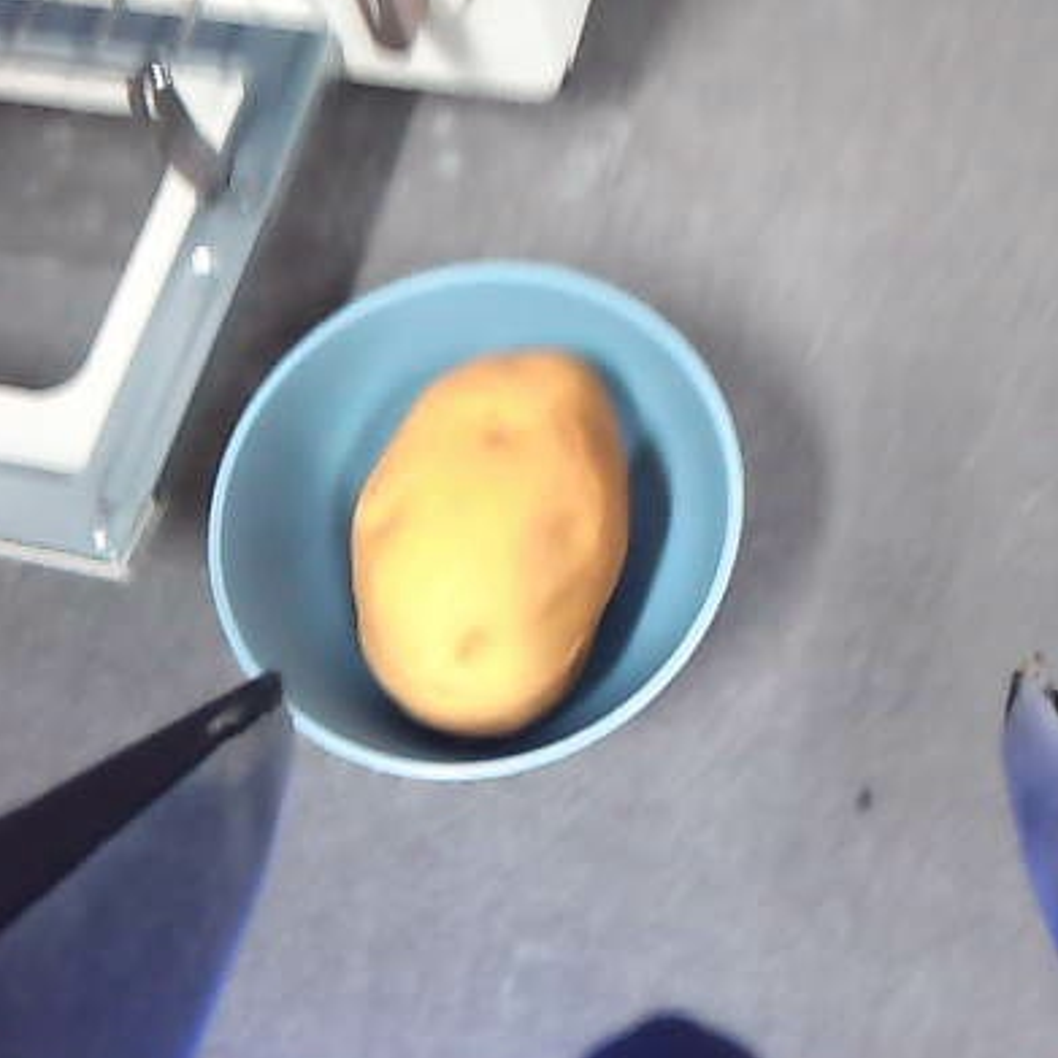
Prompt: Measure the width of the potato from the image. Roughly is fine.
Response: Side to side, the width of the potato is about 6 cm.

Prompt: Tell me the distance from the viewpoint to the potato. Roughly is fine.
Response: The potato is at a depth of 27 cm.

